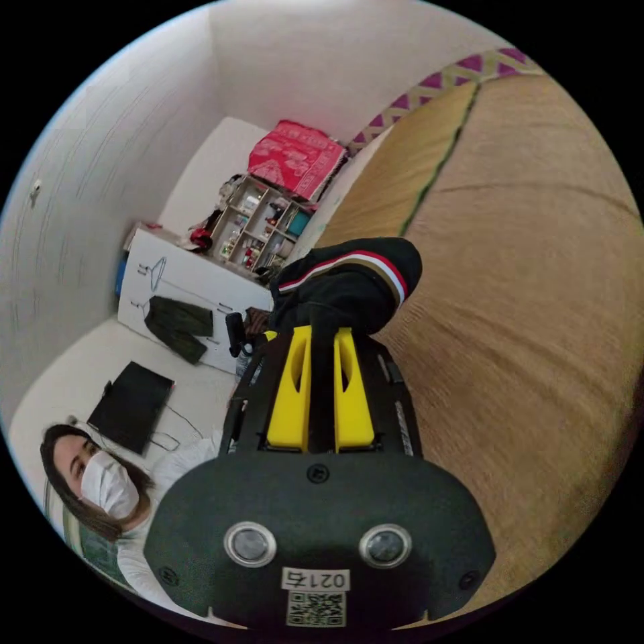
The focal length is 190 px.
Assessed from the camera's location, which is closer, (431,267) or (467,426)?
(467,426)

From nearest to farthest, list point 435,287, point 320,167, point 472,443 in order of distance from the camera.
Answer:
1. point 472,443
2. point 435,287
3. point 320,167

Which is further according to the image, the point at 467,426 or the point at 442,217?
the point at 442,217

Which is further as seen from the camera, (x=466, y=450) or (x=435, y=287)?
(x=435, y=287)

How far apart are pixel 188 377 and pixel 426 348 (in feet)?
9.663

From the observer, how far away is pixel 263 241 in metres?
2.455

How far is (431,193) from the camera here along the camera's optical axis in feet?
1.375

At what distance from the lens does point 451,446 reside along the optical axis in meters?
0.192

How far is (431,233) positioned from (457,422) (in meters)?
0.401

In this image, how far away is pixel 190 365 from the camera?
241.8 centimetres

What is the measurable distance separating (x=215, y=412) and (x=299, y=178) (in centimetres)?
324.6

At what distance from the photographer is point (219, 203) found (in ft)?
7.041

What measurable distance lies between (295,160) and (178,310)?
2.518m

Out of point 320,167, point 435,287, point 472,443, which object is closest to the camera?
point 472,443

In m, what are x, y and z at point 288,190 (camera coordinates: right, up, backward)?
(-0.481, 1.807, -2.122)

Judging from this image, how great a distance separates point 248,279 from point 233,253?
0.656 meters

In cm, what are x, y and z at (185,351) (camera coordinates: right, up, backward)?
(-203.5, -37.0, -233.2)

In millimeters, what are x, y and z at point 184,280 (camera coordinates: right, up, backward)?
(-1741, 580, -1950)

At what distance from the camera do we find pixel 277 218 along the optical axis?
96.19 inches

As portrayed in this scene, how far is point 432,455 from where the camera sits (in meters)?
0.208

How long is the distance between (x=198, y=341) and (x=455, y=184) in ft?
9.920

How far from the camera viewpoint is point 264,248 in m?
2.518

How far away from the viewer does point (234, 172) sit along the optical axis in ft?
6.876
